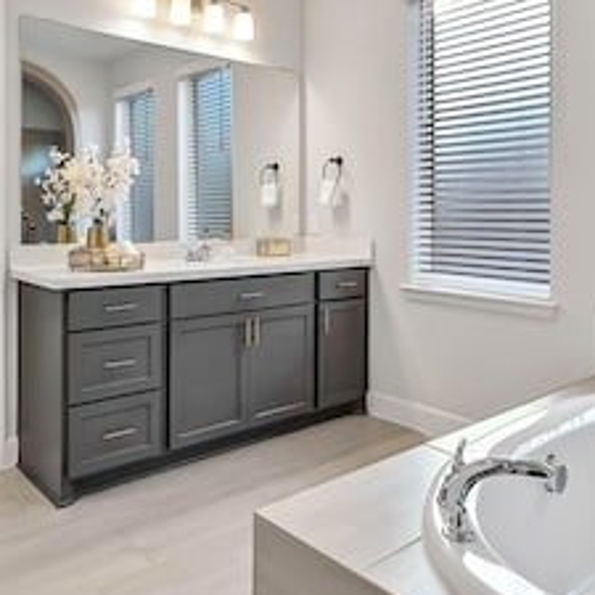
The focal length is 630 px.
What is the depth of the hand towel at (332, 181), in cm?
345.2
